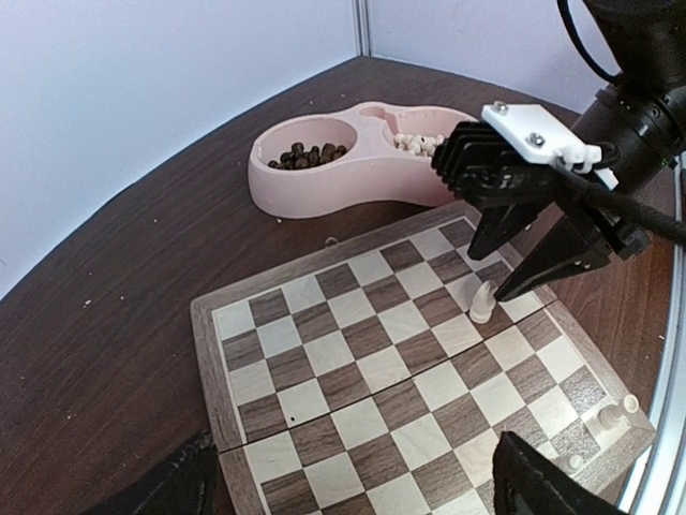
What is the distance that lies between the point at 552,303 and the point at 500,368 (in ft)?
0.259

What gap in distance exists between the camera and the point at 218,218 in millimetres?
410

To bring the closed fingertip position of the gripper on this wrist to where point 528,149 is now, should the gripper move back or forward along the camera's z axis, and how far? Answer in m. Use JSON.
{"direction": "forward", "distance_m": 0.029}

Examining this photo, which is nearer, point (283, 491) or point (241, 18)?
point (283, 491)

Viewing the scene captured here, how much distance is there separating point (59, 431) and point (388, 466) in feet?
1.018

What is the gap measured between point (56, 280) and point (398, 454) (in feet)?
1.548

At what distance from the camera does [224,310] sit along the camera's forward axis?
0.961 ft

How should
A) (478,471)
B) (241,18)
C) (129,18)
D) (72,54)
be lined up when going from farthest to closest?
(241,18)
(129,18)
(72,54)
(478,471)

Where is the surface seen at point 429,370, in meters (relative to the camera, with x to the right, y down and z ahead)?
(0.053, 0.071, 0.243)

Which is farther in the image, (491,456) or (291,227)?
(291,227)

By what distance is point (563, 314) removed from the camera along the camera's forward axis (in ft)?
0.844

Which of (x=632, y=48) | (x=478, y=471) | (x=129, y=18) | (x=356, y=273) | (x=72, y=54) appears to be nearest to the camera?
(x=632, y=48)

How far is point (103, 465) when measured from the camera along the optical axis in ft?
0.747

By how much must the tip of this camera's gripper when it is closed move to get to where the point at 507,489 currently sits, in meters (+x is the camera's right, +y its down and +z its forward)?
(0.041, 0.008, -0.013)

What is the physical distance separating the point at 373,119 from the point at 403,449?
0.369 meters

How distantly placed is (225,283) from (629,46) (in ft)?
1.183

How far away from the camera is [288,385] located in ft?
0.806

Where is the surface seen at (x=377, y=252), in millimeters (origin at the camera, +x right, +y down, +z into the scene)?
(22, -14, 319)

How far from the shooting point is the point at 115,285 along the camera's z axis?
0.357 m

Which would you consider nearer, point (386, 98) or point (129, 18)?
point (129, 18)

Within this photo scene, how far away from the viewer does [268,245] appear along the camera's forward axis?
14.65 inches

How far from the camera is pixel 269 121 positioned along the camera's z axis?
0.561 m

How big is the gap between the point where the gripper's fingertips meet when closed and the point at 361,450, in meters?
0.135

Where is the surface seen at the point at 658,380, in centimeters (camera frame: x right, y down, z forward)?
(26.9, 9.8, 22.9)

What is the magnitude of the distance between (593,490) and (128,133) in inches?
27.45

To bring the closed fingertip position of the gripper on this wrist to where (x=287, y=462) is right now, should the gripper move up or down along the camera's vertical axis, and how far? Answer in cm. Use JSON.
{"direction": "down", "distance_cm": 7.3}

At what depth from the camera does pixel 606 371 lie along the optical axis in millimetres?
222
